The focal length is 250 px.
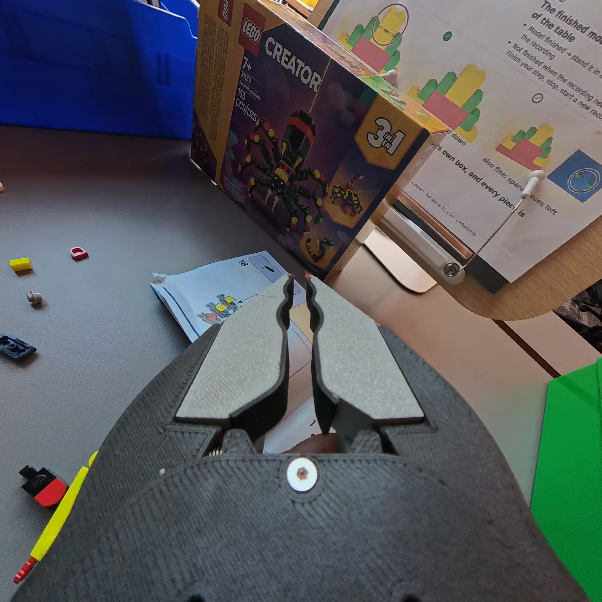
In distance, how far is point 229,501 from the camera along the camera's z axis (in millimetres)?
46

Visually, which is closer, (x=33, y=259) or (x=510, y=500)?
(x=510, y=500)

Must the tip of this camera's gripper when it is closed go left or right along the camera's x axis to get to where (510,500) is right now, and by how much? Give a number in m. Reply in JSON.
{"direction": "right", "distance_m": 0.042}

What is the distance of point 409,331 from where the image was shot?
0.836ft

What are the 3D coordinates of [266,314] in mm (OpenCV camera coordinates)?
(-14, 5, 101)

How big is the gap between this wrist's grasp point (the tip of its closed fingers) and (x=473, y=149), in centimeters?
18.8

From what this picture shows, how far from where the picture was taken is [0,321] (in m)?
0.133

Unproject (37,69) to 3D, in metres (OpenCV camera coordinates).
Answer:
(-0.197, -0.172, 0.188)

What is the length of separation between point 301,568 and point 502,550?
0.032 meters

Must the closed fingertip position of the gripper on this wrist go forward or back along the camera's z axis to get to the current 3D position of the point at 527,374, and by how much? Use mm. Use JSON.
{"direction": "forward", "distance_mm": 139}

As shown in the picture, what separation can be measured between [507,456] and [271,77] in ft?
1.149

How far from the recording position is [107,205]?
19.9 cm

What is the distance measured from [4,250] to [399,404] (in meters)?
0.230

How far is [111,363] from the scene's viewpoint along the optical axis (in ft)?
0.466

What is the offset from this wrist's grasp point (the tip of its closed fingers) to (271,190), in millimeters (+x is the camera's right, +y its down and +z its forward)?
(-26, -84, 72)

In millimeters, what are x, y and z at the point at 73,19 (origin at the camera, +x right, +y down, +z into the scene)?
(-159, -198, 177)

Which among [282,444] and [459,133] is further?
[459,133]

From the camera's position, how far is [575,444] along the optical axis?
0.673 ft

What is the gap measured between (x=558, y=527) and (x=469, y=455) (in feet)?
0.678

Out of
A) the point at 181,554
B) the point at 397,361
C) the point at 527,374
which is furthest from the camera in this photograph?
the point at 527,374

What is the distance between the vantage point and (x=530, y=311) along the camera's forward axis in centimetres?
20.8

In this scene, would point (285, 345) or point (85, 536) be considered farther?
point (285, 345)

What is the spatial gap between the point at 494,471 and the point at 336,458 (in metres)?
0.034

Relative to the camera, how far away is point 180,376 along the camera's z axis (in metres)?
0.074

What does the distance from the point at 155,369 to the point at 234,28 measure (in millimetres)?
239

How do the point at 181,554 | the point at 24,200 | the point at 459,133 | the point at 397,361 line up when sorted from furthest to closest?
the point at 459,133
the point at 24,200
the point at 397,361
the point at 181,554

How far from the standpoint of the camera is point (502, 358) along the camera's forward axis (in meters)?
0.290
